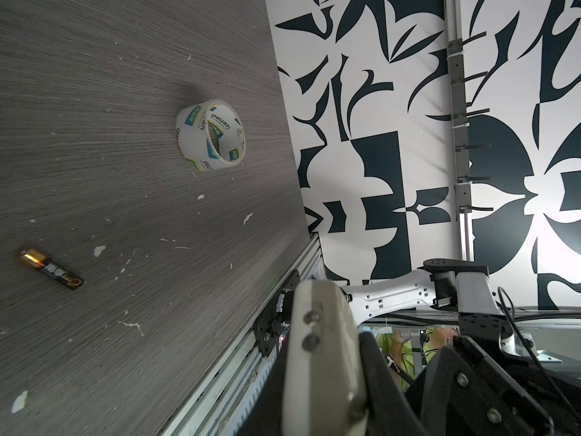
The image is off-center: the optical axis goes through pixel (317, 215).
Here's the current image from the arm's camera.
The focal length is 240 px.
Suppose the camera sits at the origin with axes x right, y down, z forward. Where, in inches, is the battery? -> [-8.2, 2.1, 7.7]
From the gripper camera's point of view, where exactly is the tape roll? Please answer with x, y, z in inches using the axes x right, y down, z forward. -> [-6.0, -3.9, 12.0]
